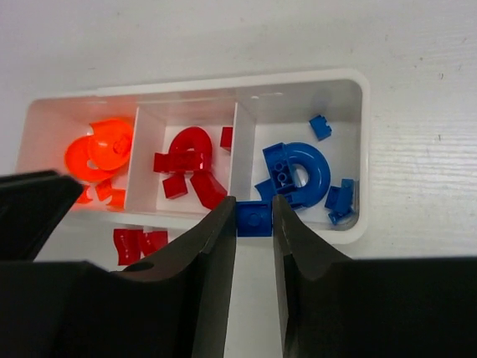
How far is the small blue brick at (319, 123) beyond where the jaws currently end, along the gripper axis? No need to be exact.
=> Estimated 9 cm.
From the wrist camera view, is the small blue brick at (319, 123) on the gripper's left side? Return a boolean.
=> false
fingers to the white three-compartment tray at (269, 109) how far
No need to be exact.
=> About 11 cm from the white three-compartment tray.
